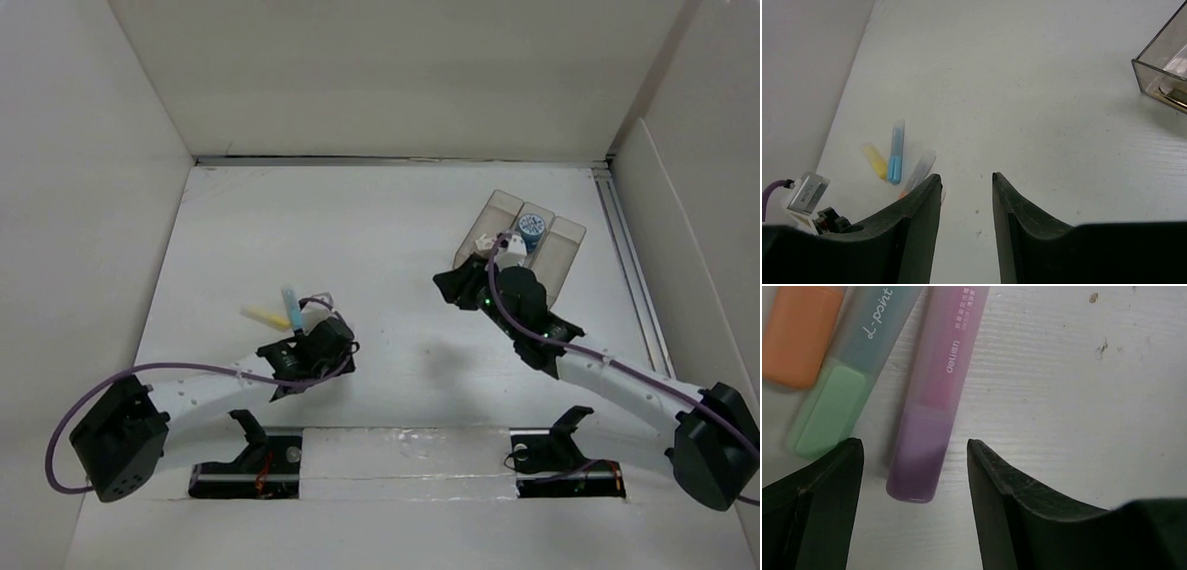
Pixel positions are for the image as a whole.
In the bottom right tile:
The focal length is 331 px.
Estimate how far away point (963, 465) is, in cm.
17.3
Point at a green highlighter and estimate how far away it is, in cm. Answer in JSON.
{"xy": [862, 345], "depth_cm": 13.5}
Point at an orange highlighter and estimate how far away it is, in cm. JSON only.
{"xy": [803, 320], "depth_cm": 12.5}
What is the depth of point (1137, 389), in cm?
18.7
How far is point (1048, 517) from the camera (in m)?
0.054
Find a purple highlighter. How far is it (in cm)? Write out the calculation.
Pixel: (937, 370)
Opposite edges: (913, 363), (964, 377)
Span in pixels = √((964 - 913)² + (377 - 363)²) = 53 px
True span ≈ 2.4 cm
Depth = focal length · true span / span in pixels = 331 · 2.4 / 53 = 15.0 cm
